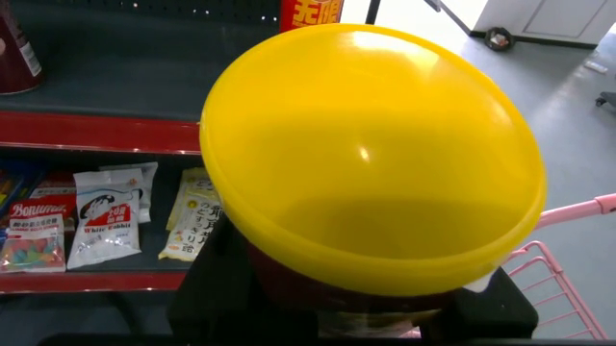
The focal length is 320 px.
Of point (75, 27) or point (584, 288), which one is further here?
point (584, 288)

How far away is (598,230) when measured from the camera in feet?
5.328

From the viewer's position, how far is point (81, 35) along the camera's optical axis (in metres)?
0.477

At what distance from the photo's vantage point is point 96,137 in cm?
36.2

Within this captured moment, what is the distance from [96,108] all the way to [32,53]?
0.106 metres

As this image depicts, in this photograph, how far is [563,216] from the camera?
19.09 inches

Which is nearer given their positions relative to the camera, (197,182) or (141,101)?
(141,101)

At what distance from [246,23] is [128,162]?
19.22 inches

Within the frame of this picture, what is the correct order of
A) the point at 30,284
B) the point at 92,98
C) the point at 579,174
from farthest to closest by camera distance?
the point at 579,174 > the point at 30,284 > the point at 92,98

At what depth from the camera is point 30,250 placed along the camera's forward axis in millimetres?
650

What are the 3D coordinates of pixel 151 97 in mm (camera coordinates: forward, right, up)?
(388, -191, 96)

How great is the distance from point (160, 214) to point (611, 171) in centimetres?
271.7

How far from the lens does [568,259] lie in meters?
1.492

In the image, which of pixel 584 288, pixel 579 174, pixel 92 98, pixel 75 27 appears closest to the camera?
pixel 92 98

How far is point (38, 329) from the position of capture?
3.008ft

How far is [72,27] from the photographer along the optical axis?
49.2cm

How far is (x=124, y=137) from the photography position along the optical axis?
36.4 cm

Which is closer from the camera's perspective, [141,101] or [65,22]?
[141,101]

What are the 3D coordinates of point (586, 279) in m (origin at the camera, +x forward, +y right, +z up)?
(1.440, 1.293, -0.479)

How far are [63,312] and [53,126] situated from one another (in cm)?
88.0

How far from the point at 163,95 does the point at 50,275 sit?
52.8cm

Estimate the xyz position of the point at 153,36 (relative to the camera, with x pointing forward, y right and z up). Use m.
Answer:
(0.503, -0.245, 0.224)

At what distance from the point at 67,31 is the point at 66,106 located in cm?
21.1
